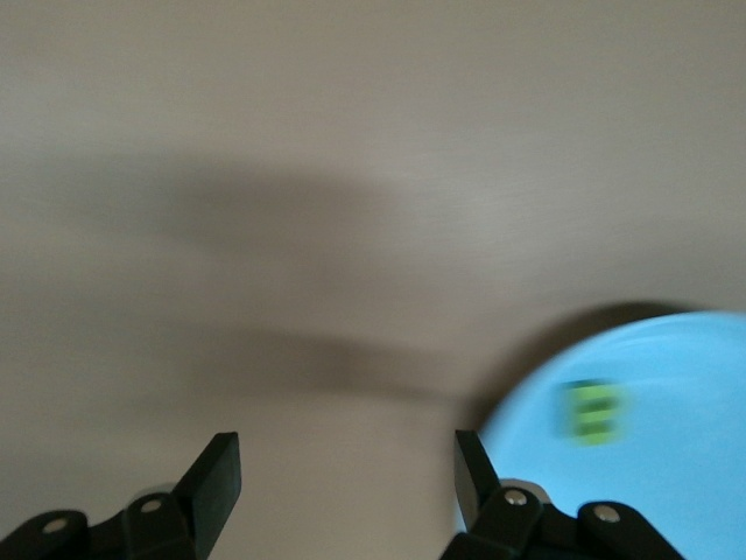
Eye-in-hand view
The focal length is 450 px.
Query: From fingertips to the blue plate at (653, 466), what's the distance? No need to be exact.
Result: Around 7 inches
